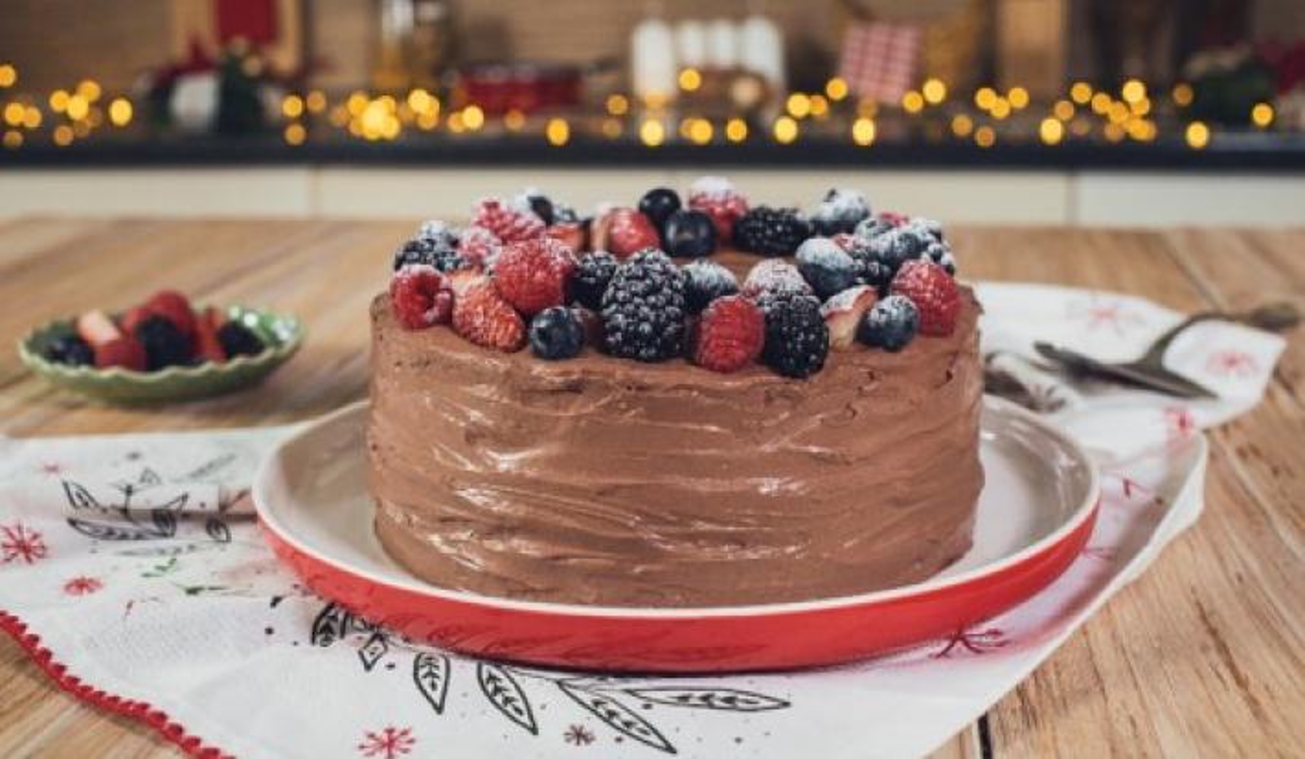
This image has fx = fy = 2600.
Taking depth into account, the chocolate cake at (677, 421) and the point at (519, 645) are 8.5cm apart.
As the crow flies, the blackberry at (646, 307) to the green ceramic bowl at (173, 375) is 31.4cm.
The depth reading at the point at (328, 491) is 93.3cm.
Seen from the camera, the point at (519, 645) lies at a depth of 78.5cm.
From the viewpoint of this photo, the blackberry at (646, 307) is 80.6cm away.
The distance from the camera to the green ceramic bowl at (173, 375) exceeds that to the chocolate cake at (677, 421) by 24.8cm.
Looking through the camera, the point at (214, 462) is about 98.3cm away.
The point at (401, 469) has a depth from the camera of 86.1cm.
